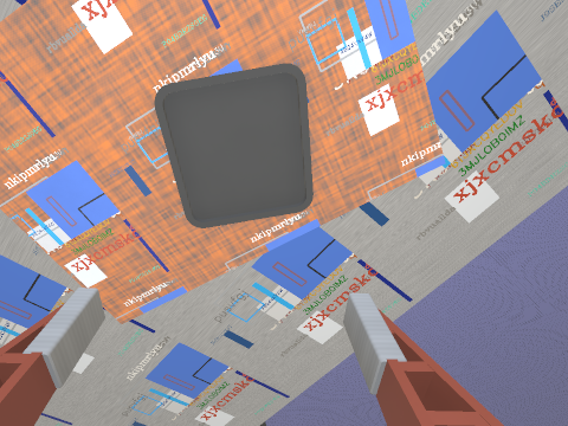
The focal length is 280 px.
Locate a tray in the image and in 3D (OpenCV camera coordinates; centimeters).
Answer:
[239, 144], at (-5.1, -7.4, 30.1)

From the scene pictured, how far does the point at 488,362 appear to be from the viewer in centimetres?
215.4

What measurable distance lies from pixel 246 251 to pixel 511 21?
14.28 inches

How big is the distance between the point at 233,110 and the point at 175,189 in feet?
0.36

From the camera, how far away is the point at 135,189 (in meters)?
0.30

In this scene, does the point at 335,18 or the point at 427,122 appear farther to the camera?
the point at 427,122

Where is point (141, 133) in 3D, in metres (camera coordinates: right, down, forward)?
(-0.152, -0.085, 0.278)

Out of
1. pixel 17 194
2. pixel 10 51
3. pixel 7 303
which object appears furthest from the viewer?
pixel 7 303

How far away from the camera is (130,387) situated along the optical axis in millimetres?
432

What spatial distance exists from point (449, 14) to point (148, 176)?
0.34 meters

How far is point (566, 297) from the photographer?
77.85 inches

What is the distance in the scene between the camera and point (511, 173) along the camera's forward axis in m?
0.38

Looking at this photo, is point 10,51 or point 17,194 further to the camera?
point 17,194

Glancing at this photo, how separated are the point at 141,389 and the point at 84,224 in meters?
0.31

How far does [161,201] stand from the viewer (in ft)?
1.03

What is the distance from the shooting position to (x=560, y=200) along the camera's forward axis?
1.64 meters

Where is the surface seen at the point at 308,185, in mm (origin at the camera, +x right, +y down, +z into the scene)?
(24, -32, 327)

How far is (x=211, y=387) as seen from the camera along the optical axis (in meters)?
0.46
